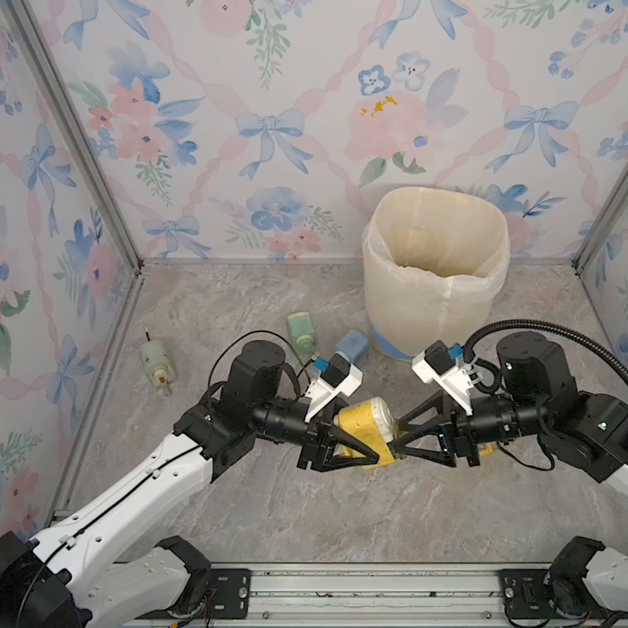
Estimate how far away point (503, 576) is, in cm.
77.0
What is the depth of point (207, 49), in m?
0.87
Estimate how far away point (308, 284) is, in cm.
119.2
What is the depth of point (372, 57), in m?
0.88
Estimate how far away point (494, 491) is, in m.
0.87
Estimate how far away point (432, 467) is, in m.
0.89
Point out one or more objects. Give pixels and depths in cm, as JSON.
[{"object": "pale green pencil sharpener", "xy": [158, 366], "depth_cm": 94.3}]
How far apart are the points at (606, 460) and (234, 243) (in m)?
0.97
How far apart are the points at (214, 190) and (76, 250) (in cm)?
32.6
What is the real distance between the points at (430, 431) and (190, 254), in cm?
88.9
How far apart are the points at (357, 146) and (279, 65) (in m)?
0.23
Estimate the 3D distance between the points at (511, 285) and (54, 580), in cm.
109.0
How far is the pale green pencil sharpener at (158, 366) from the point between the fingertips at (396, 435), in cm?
53.9
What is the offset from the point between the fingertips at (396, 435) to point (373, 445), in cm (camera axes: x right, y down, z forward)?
-3.2, 0.9, -1.6
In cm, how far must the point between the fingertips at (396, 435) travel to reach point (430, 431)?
6.8
